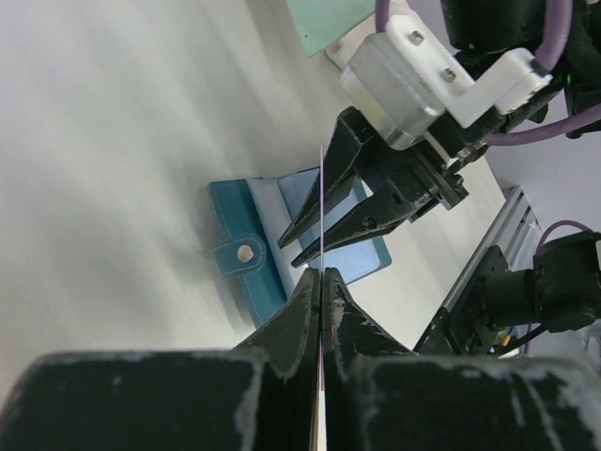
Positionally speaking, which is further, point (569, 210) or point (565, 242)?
point (569, 210)

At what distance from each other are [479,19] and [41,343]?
0.273 meters

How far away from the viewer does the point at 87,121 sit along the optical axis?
24.9 centimetres

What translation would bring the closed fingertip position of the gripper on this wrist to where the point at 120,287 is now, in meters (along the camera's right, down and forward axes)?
(-0.109, 0.016, 0.085)

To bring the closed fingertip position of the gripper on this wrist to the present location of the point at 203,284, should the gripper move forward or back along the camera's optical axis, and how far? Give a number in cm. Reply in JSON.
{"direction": "forward", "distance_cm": 11.8}

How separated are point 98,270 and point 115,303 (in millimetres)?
20

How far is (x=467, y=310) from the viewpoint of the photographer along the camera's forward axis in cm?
44.8

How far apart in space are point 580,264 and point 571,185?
33.9cm

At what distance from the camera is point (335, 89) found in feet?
1.383

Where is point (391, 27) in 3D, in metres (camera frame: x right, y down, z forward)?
(0.033, -0.073, 0.147)

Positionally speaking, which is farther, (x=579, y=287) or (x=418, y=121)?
(x=579, y=287)

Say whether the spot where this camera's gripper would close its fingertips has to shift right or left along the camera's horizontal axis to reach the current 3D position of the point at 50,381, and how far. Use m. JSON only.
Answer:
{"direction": "left", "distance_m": 0.028}

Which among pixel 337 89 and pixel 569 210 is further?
pixel 569 210

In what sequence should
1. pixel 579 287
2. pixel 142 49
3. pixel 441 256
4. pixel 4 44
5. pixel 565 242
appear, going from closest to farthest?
pixel 4 44
pixel 142 49
pixel 579 287
pixel 565 242
pixel 441 256

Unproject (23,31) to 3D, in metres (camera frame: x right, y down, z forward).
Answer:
(-0.158, -0.111, 0.241)

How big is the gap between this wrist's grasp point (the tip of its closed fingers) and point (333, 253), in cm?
17.4

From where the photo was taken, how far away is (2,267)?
0.668ft

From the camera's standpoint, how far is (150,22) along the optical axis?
0.298 m

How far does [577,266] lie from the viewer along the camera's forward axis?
0.381 metres

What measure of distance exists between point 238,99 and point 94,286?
0.181 metres

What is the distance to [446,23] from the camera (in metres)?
0.219

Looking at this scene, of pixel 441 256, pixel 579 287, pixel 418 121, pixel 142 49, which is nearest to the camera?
pixel 418 121

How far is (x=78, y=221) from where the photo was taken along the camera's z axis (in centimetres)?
23.1

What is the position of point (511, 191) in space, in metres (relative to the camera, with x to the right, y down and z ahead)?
(0.372, -0.060, 0.690)

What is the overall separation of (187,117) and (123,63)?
0.051 meters

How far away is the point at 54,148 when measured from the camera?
233 mm

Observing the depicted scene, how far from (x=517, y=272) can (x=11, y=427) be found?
1.631 ft
